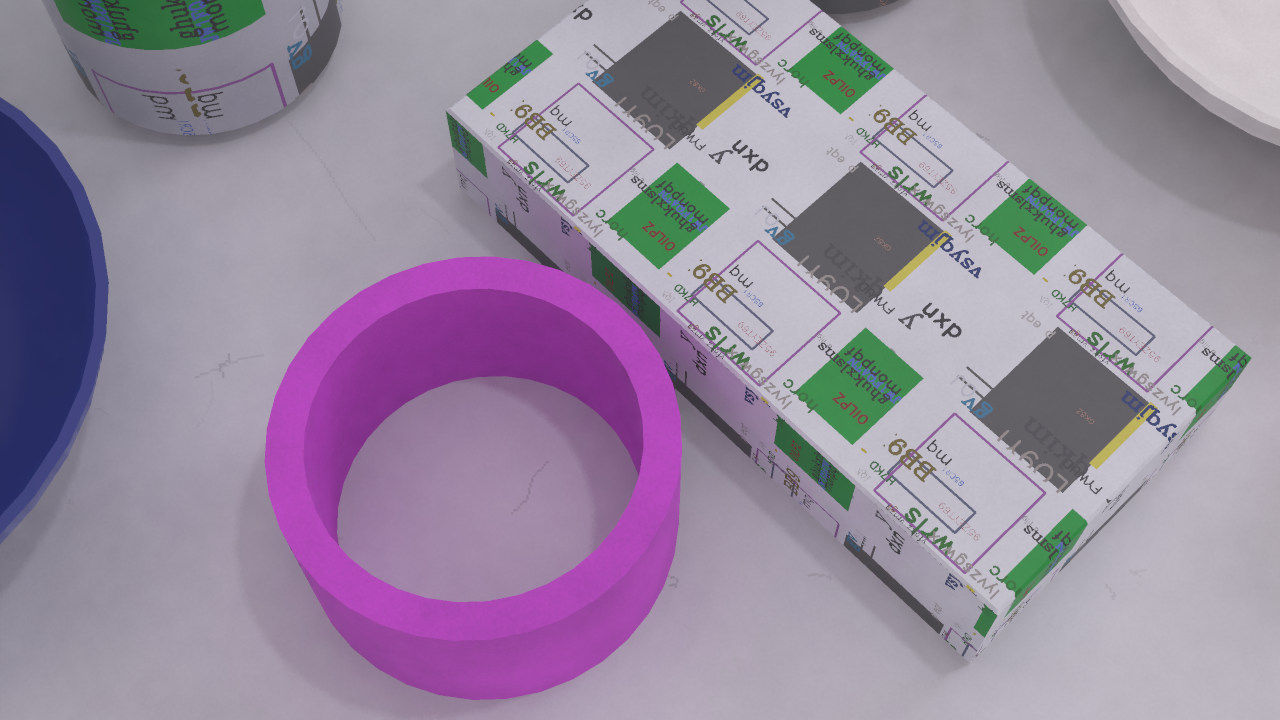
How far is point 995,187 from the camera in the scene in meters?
0.439

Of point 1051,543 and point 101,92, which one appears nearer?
point 1051,543

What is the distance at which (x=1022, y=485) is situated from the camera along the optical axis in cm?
40.5

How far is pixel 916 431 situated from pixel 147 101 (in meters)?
0.219

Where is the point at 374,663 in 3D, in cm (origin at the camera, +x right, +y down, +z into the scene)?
(-6.3, 7.2, 42.3)

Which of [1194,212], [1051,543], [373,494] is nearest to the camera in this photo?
[1051,543]

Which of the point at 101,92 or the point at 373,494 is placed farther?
the point at 101,92

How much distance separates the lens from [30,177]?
44.9cm

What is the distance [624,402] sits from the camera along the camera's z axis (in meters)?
0.426

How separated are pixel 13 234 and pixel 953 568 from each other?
0.250m

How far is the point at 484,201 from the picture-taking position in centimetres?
47.5

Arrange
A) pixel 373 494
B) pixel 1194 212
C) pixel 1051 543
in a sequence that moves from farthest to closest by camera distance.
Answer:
pixel 1194 212 → pixel 373 494 → pixel 1051 543

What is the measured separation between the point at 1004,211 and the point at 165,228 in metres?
0.220

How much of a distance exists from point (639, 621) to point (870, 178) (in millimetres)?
122

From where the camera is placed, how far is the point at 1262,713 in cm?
42.1

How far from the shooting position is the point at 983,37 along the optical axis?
50.5 cm

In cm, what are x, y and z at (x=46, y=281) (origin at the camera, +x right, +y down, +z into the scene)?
(-15.0, -2.0, 45.2)

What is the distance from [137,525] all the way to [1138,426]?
24.2 centimetres

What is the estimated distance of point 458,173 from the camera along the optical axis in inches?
18.74

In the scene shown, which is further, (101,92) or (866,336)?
(101,92)

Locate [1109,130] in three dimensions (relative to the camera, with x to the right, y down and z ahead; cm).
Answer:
(12.9, -6.3, 49.1)

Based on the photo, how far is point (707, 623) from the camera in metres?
0.431

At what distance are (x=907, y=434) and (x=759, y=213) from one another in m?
0.067
